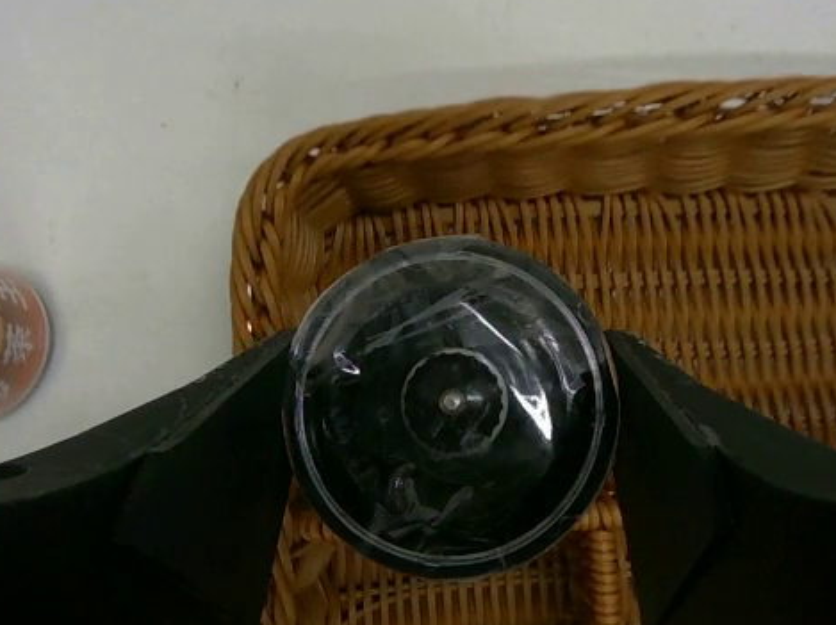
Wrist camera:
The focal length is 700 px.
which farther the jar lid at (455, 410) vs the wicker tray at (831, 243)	wicker tray
